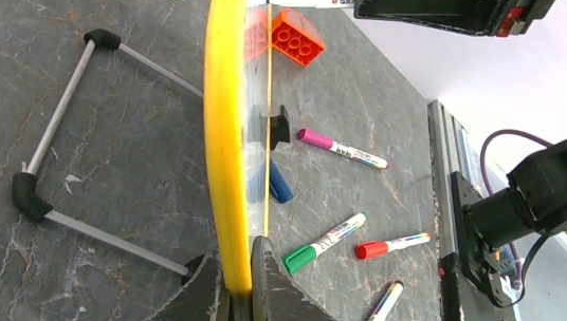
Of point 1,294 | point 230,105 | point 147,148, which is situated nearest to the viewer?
point 230,105

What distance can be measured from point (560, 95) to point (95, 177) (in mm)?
808

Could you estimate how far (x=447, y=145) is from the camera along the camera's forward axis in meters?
0.75

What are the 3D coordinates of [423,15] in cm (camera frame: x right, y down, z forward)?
(8.5, -8.9, 29.3)

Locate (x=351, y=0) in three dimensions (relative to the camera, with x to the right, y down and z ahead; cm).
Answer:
(4.1, -9.7, 28.9)

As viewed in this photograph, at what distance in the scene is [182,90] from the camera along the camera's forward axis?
346 mm

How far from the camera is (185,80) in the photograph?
1.168 ft

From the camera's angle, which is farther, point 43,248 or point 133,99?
point 133,99

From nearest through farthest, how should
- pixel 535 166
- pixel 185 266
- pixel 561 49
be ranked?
pixel 185 266 → pixel 535 166 → pixel 561 49

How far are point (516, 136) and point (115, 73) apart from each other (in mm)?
772

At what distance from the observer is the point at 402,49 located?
782mm

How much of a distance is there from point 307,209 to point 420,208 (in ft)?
0.71

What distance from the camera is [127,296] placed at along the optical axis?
0.22m

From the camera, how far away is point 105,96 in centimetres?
28.7

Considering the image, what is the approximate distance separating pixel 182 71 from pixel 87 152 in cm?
12.8

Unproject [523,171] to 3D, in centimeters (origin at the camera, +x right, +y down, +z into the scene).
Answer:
(27.7, 1.4, 55.2)

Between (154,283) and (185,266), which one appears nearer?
(154,283)

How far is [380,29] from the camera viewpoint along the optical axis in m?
0.76

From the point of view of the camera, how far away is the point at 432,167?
666 mm

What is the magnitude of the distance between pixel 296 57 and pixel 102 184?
313 millimetres

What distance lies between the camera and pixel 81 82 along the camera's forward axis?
280mm

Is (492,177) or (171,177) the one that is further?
(492,177)

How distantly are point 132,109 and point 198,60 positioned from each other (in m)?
0.10
